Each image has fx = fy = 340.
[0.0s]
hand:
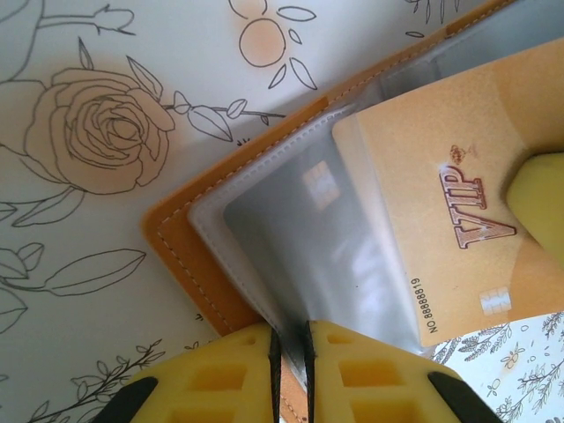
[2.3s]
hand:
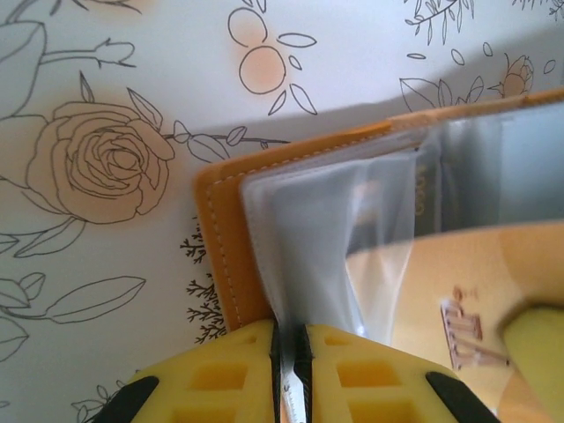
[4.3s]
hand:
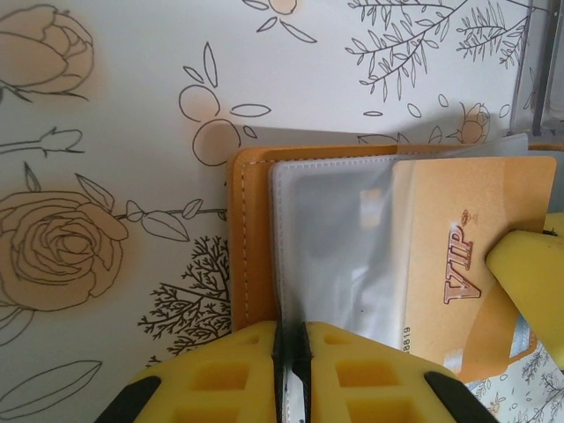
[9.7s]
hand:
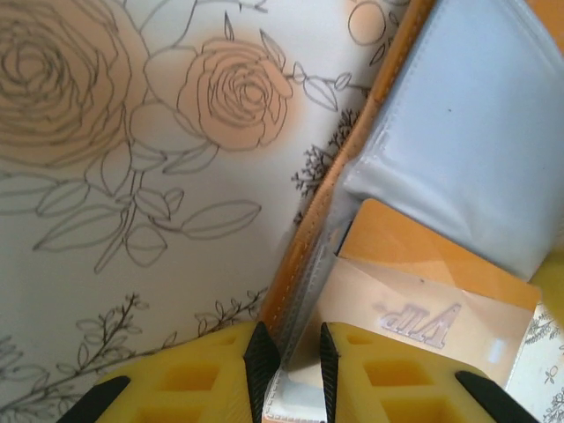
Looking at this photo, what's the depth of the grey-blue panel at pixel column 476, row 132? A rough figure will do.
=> 11cm
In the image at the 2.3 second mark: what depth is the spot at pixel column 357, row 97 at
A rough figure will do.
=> 10cm
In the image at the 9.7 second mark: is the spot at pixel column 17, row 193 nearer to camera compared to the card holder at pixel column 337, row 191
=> yep
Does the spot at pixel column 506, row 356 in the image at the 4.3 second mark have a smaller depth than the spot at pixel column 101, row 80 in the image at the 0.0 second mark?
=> nope
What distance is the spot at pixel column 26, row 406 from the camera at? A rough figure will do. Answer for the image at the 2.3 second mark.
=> 7cm
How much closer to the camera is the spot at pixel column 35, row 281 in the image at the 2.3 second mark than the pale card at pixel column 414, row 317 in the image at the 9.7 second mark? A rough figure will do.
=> 3cm
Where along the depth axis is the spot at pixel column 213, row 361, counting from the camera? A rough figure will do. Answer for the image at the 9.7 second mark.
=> 7cm
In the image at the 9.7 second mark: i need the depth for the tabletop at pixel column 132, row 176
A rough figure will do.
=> 8cm
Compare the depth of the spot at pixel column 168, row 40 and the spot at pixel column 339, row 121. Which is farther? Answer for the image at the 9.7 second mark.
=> the spot at pixel column 339, row 121
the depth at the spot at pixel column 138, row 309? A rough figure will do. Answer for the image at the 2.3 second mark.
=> 8cm
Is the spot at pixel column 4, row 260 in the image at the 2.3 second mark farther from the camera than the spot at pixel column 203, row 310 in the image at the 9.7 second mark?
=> nope
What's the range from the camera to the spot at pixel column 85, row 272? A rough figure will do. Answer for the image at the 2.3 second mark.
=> 8cm
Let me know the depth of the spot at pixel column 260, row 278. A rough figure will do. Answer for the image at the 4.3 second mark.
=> 9cm
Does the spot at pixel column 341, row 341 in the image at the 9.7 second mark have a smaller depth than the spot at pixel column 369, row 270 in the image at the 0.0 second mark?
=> yep
